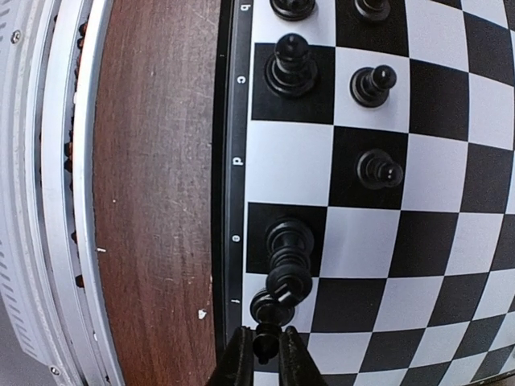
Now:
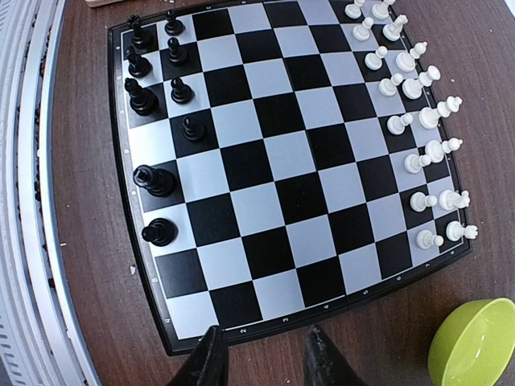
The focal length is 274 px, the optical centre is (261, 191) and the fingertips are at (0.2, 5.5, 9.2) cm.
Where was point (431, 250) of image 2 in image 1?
out of view
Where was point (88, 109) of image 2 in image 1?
[171, 46]
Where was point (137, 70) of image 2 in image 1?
[287, 5]
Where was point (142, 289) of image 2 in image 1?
[213, 340]
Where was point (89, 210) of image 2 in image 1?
[148, 220]
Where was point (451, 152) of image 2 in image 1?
out of view
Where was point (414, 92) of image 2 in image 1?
out of view
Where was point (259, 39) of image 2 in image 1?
[492, 39]
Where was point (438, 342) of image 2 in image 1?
out of view
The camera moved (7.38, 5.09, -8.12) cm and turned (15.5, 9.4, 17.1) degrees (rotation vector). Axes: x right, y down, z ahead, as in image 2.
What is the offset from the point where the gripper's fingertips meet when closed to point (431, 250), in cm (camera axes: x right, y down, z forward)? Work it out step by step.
In image 1: out of view, so can't triangulate
Depth: about 19.9 cm
Right of the camera: about 14.5 cm
Down from the camera: about 5.1 cm
From the fingertips = (right, down, depth) - fingertips = (14.5, 5.1, 19.9) - (0.2, 5.5, 9.2) = (14.3, -0.4, 10.7) cm
Would closing now pinch that exact spot? no
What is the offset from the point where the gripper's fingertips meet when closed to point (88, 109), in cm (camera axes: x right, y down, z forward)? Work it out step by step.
In image 1: (171, 46)
Lens distortion: too large to triangulate
Depth: about 19.8 cm
Right of the camera: about -15.0 cm
Down from the camera: about -7.1 cm
From the fingertips = (right, down, depth) - fingertips = (-15.0, -7.1, 19.8) - (0.2, 5.5, 9.2) = (-15.2, -12.6, 10.6) cm
Would closing now pinch that exact spot? no
